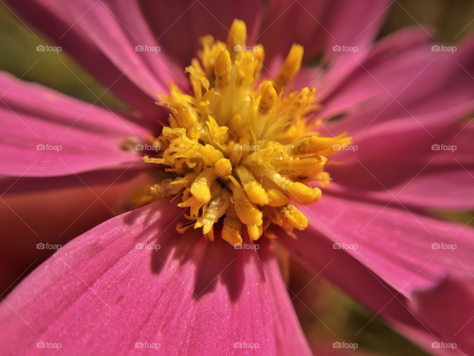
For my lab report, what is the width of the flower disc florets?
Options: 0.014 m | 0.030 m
0.014 m
